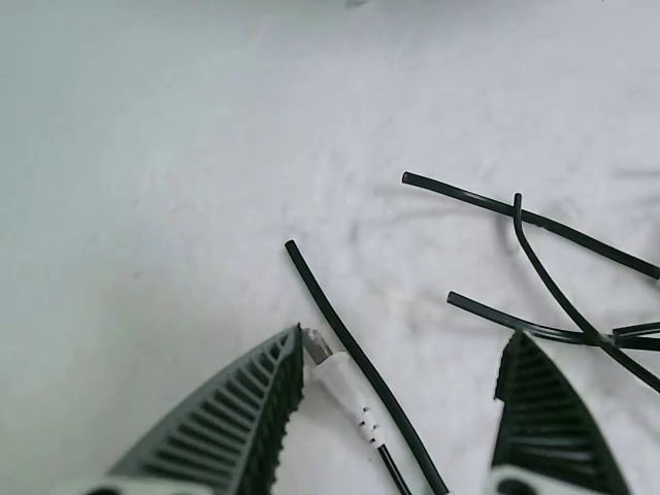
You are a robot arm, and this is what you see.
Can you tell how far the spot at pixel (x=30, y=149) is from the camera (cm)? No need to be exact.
It's 29 cm away.
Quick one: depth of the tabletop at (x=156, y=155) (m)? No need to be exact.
The tabletop at (x=156, y=155) sits about 0.27 m away.
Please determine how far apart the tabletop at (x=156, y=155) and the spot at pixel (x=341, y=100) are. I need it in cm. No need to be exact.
Around 11 cm.
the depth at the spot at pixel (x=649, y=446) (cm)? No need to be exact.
17 cm.
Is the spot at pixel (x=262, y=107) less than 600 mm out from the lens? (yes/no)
yes
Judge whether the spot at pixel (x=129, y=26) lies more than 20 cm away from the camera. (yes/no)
yes
